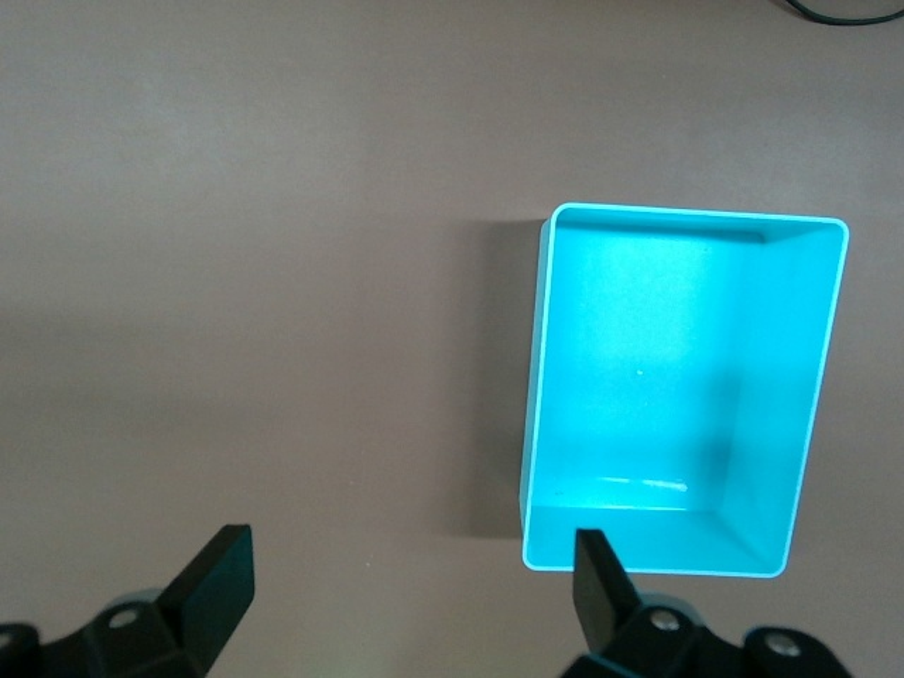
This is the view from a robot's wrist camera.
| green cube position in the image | not in frame |
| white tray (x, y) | not visible |
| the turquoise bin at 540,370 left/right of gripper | right |
